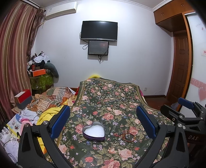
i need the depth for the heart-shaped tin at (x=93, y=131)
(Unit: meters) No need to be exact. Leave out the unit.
0.30
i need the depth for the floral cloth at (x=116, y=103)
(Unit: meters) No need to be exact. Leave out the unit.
0.60
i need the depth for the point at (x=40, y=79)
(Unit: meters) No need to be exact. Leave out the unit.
1.17
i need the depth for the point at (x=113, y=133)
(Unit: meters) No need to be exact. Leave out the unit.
0.32
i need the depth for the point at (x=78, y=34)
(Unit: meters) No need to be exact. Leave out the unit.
1.39
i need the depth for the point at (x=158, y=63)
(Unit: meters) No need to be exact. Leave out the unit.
1.63
